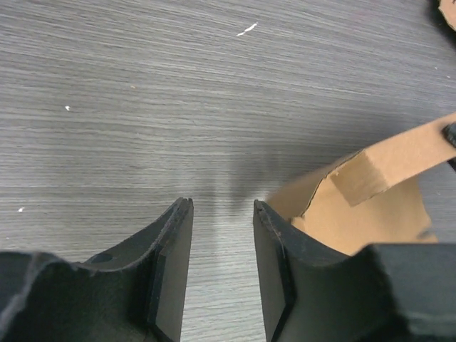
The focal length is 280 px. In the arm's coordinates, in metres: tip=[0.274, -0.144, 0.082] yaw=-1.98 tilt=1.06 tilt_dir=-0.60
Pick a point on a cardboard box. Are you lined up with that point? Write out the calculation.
Cardboard box: at (360, 201)
Going straight down, the gripper lands at: (193, 209)
Gap right in the image ≈ 0.077 m
Gap up in the image ≈ 0.003 m
Image right, in the arm's axes = (cos(yaw), sin(yaw)) = (cos(-1.98), sin(-1.98)) = (-0.398, -0.917)
Image up, in the arm's axes = (-sin(yaw), cos(yaw)) = (0.917, -0.398)
Move = gap right × image right + gap up × image up = 0.077 × (-0.398, -0.917) + 0.003 × (0.917, -0.398) = (-0.028, -0.072) m
Target = tip + move = (0.274, -0.144) + (-0.028, -0.072) = (0.246, -0.216) m
Distance to move = √((-0.028)² + (-0.072)²) = 0.077 m
Lined up (within 0.02 m)? 0.077 ≥ 0.02, so no
